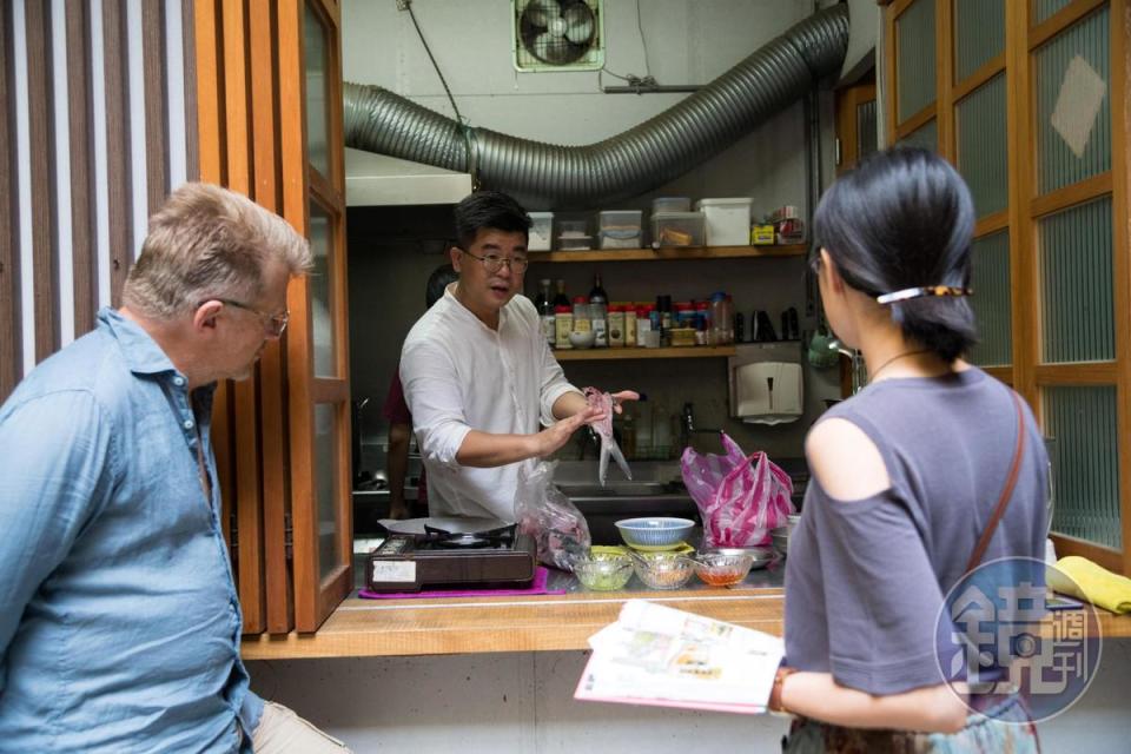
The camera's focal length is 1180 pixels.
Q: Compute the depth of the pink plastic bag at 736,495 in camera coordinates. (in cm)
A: 245.6 centimetres.
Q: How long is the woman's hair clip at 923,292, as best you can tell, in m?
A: 0.121 metres.
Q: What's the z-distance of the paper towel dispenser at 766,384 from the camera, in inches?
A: 168.7 inches.
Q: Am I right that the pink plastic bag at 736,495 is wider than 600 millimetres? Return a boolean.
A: False
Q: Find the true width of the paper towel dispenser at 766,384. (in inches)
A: 10.2 inches.
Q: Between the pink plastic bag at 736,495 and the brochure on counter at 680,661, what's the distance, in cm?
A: 94.9 centimetres.
